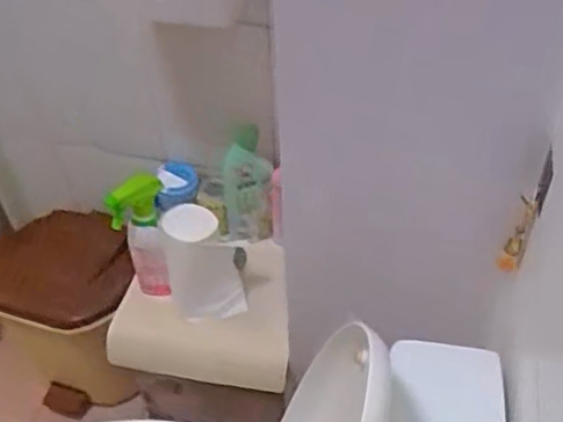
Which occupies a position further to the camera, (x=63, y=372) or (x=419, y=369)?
(x=63, y=372)

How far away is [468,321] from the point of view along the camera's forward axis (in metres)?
1.063

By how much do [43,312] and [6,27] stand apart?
44.6cm

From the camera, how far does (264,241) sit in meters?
1.257

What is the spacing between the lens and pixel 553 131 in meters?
0.772

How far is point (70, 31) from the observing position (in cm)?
111.8

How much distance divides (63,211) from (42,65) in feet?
0.965

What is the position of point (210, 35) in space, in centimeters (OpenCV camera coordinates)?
(-8.9, -22.9, 97.1)

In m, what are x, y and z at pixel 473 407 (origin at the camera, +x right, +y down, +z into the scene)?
(0.213, 0.220, 0.763)

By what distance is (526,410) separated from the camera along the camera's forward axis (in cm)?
69.3

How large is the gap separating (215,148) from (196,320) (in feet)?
0.920

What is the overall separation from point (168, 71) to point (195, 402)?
609 mm

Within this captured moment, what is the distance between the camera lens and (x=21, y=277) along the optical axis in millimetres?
1270

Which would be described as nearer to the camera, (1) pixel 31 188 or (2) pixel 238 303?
(2) pixel 238 303

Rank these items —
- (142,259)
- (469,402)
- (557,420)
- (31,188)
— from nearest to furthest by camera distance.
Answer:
(557,420) < (469,402) < (142,259) < (31,188)

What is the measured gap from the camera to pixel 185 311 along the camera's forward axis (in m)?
1.166

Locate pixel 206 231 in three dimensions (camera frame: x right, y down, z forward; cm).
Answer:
(-11.0, 3.2, 110.1)

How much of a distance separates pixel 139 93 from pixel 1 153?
31.5 centimetres

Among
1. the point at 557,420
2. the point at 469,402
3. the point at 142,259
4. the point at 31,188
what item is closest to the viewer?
the point at 557,420

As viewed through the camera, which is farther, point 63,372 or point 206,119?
point 63,372

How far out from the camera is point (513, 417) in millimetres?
698

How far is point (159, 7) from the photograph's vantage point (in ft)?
3.187

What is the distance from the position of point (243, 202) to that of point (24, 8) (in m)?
0.421
